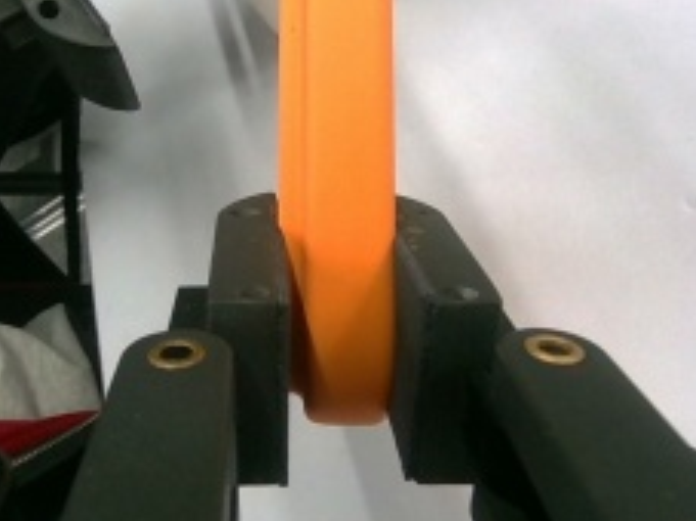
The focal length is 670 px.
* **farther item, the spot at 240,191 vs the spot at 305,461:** spot at 240,191
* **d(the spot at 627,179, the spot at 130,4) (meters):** 0.345
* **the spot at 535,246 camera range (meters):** 0.247
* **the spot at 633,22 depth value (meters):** 0.272
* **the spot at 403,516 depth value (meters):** 0.223
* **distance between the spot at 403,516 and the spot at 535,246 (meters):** 0.105
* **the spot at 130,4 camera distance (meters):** 0.440
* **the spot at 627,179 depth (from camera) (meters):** 0.244
